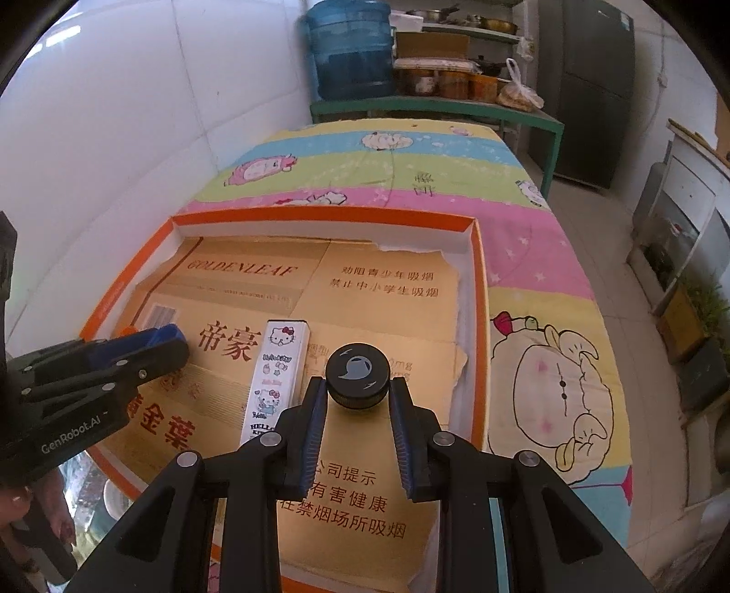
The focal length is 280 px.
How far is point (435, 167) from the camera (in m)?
0.32
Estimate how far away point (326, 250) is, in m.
0.22
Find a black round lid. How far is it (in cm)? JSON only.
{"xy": [358, 371], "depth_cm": 12.3}
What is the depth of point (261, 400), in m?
0.13
